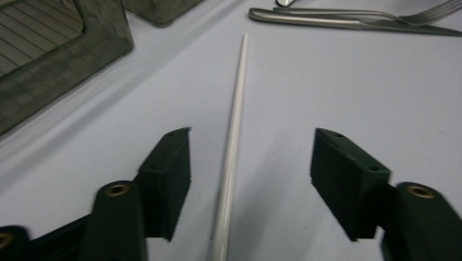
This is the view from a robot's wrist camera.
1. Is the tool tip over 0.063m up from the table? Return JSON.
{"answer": false}
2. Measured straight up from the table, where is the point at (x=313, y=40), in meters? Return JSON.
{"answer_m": 0.000}
